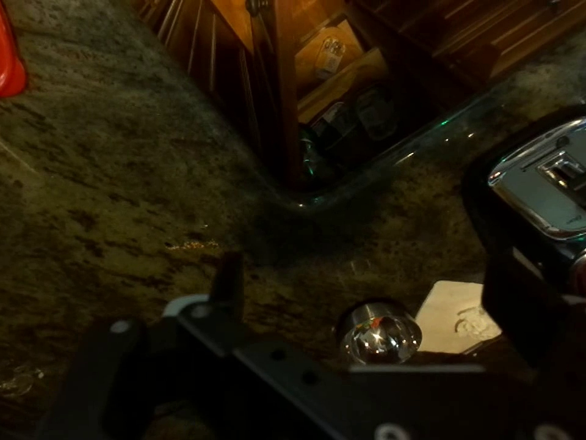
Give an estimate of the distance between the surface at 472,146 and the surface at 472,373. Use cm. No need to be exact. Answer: Approx. 50 centimetres
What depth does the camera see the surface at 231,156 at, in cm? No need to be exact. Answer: Approx. 52 centimetres
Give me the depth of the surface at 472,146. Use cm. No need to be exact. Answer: Approx. 55 centimetres
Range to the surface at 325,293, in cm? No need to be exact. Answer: Approx. 66 centimetres
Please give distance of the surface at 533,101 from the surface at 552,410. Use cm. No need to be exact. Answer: Approx. 54 centimetres
